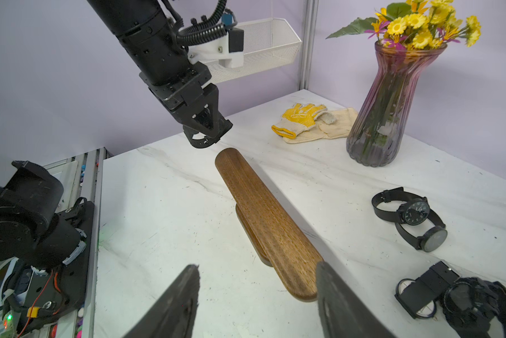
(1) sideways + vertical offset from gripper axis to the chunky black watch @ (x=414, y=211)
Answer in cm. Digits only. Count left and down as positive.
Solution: [-24.0, 9.9]
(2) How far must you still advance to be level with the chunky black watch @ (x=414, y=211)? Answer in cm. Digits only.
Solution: 16.6
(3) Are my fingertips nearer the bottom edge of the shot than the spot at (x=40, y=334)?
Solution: no
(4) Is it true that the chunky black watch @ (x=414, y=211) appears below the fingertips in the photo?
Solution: no
